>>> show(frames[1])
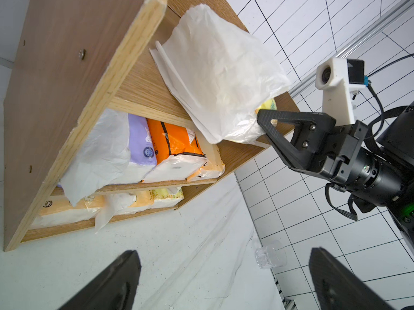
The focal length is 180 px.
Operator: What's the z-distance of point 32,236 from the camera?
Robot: About 29.0 centimeters
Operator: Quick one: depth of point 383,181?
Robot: About 17.8 centimeters
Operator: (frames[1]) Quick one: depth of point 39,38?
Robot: About 20.8 centimeters
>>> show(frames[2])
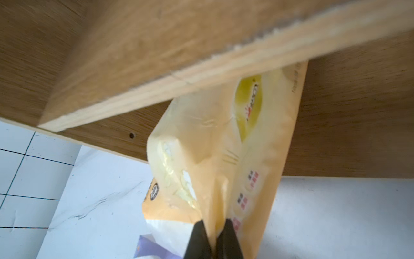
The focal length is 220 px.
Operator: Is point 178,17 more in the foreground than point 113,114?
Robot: Yes
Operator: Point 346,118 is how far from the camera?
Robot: About 16.4 centimeters
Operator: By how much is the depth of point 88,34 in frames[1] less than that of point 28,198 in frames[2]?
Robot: 40.6 centimeters
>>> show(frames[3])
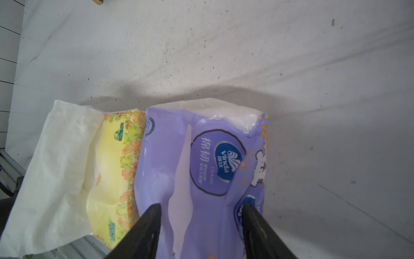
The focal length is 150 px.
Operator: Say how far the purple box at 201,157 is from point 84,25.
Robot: About 34.4 centimeters
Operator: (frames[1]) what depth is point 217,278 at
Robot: About 51.6 centimeters
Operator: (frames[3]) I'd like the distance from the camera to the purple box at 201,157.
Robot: About 9.6 centimeters
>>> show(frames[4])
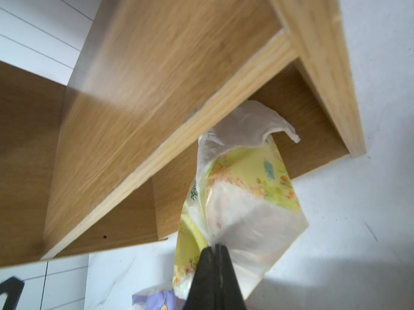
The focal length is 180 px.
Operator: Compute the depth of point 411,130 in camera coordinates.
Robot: About 13.7 centimeters
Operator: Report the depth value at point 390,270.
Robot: About 13.2 centimeters
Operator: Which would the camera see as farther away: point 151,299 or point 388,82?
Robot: Point 151,299
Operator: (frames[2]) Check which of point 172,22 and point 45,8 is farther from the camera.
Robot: Point 45,8
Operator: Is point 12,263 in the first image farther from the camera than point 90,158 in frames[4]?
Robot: Yes
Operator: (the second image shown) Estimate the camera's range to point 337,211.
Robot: About 16.8 centimeters
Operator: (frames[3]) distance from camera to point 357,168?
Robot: About 10.1 centimeters
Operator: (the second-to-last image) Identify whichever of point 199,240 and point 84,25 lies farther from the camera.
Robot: Point 84,25
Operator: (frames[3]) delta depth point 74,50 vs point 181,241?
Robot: About 19.6 centimeters
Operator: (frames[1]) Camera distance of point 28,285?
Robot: About 27.7 centimeters
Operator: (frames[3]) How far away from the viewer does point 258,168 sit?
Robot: About 8.9 centimeters
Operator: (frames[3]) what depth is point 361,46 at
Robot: About 10.3 centimeters
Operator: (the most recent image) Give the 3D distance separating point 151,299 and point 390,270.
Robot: About 25.6 centimeters
